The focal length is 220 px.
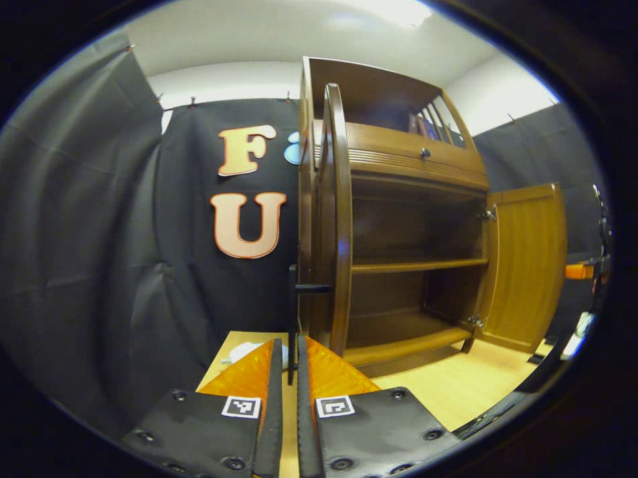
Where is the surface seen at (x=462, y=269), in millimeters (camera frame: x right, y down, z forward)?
(524, 117, 638)

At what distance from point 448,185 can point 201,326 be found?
117.9cm

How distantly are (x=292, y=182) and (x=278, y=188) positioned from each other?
63 millimetres

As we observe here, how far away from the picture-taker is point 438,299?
2.477ft

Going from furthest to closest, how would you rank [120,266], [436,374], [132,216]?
[132,216], [120,266], [436,374]

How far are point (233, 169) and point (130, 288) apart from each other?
72.4 centimetres

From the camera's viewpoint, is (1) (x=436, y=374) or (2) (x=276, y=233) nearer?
(1) (x=436, y=374)

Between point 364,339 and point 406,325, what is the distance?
0.619 feet

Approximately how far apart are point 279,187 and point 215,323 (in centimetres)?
80.7

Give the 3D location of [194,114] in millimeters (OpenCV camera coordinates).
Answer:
(-659, -805, 851)

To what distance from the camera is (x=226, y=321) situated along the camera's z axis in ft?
2.953

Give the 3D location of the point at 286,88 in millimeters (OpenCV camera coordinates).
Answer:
(-147, -1018, 964)

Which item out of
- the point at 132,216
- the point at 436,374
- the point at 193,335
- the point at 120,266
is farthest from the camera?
the point at 193,335

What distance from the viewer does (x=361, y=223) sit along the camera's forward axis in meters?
0.805

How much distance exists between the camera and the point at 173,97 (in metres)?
0.820

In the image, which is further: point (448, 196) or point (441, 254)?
point (441, 254)

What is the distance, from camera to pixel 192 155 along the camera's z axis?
84.7 cm

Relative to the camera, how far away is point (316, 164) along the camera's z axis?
426 mm

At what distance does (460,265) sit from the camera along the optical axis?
48.6 cm

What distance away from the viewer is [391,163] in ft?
1.502

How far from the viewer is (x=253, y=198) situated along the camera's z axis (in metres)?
0.862

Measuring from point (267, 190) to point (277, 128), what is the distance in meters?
0.383

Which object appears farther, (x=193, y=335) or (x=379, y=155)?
(x=193, y=335)
